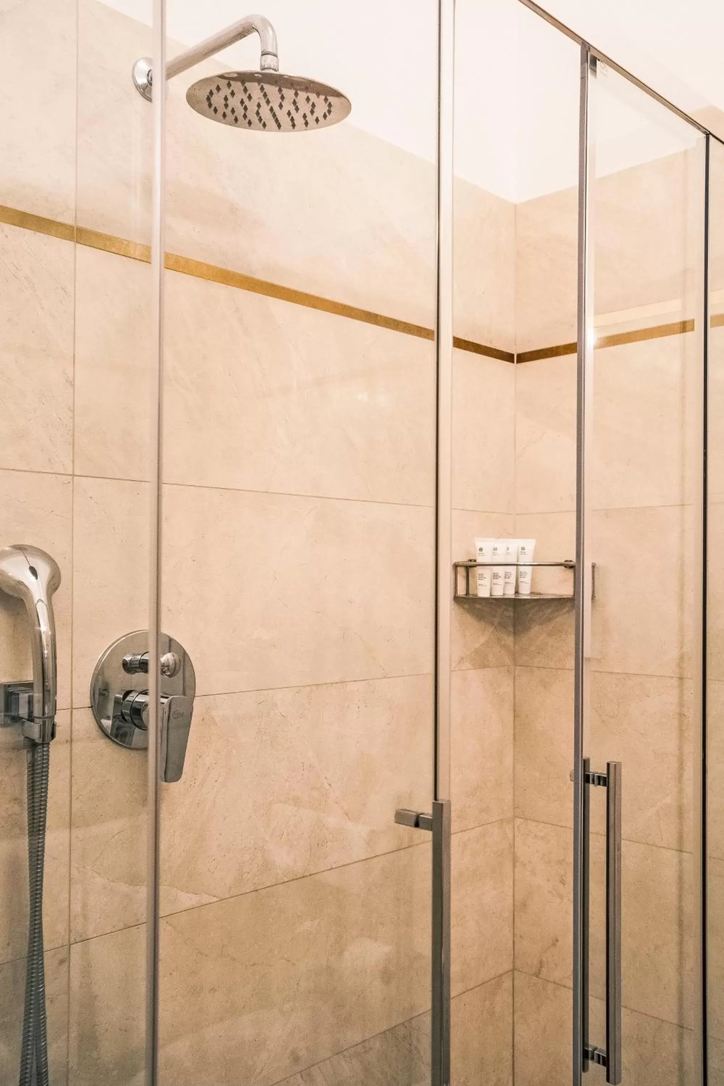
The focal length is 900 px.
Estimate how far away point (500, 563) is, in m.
1.396
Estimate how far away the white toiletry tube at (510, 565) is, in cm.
140.5
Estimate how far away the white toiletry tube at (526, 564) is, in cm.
141.0
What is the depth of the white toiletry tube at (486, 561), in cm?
139.0
